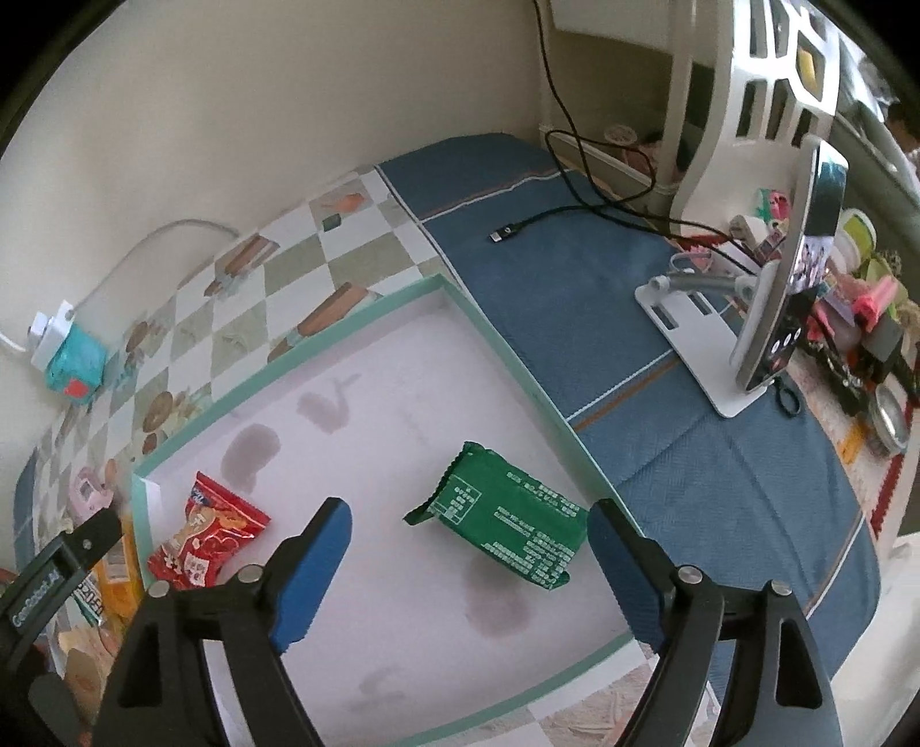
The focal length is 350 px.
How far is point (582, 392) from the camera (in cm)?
20.2
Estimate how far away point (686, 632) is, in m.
0.05
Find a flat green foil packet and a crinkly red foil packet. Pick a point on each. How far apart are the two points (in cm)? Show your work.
Flat green foil packet: pixel (509, 526), depth ≈ 14.8 cm
Crinkly red foil packet: pixel (210, 538), depth ≈ 15.3 cm
Offset across the image ≈ 16.7 cm
Depth offset = 15.3 - 14.8 = 0.5 cm
Straight-line distance = √(offset across the image² + depth offset²) = √(16.7² + 0.5²) = 16.7 cm
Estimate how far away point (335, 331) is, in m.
0.21
